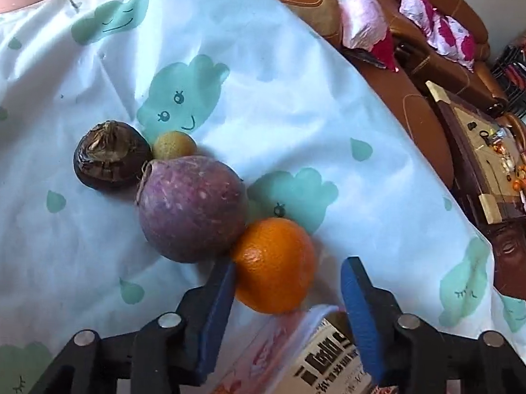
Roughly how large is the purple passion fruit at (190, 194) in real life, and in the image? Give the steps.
Physical size ≈ 4.7 cm
Edge pixels: (186, 155), (198, 262)
Size in pixels = √((198 − 186)² + (262 − 155)²) = 108 px
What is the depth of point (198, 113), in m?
0.168
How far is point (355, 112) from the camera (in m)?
0.159
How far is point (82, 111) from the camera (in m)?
0.145
